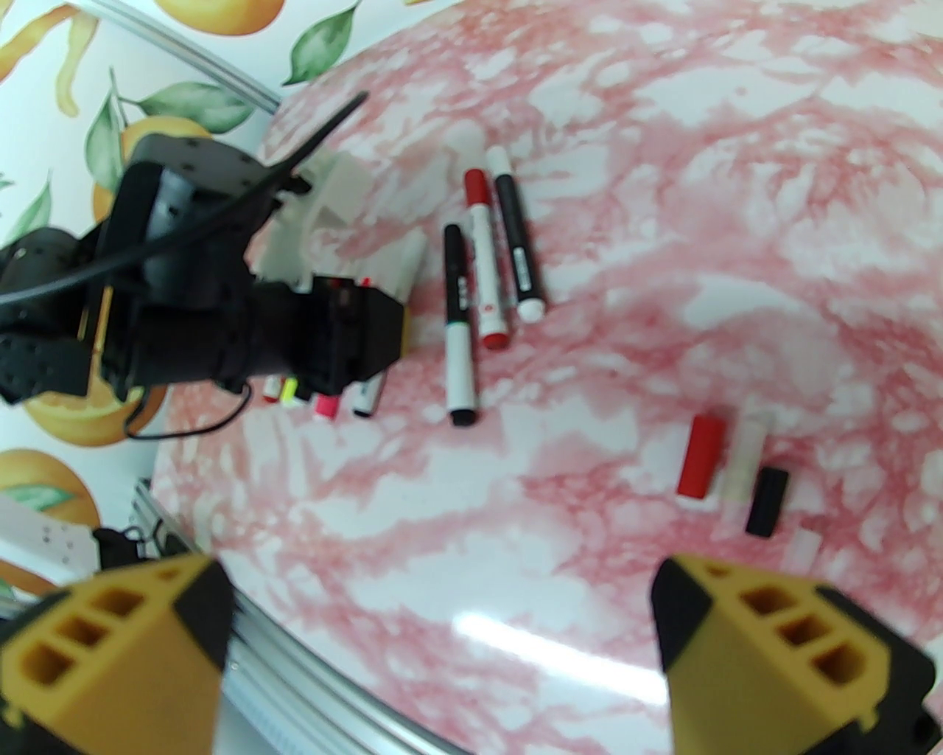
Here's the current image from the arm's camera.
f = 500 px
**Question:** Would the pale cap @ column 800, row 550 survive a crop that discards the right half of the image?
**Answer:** no

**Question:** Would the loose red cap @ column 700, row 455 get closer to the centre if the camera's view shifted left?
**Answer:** no

